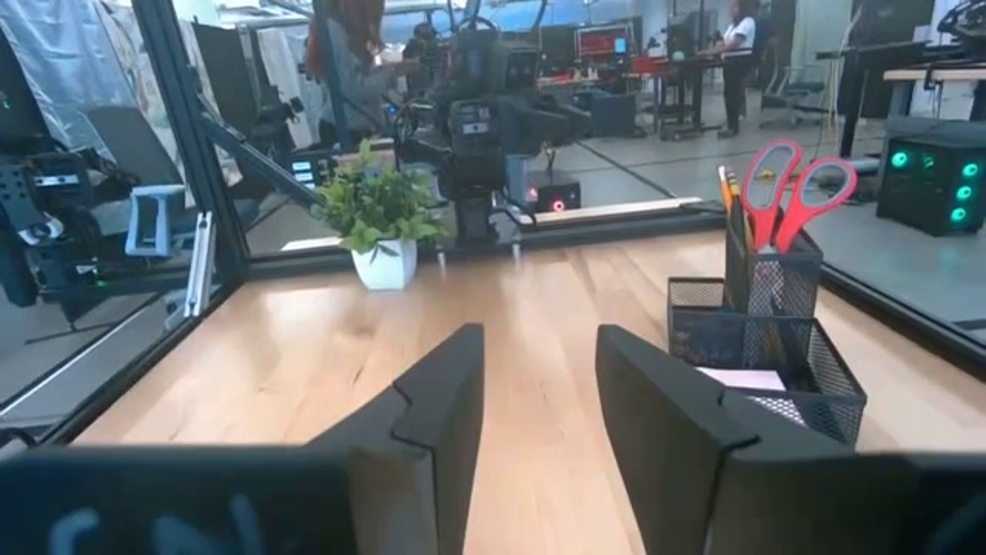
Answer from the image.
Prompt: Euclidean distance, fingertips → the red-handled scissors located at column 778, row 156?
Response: 41 cm.

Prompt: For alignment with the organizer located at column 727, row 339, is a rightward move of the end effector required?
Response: Yes.

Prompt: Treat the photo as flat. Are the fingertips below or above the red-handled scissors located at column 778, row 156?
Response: Below.

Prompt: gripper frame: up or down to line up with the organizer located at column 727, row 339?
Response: Down.

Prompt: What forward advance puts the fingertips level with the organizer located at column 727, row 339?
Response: 27 cm.

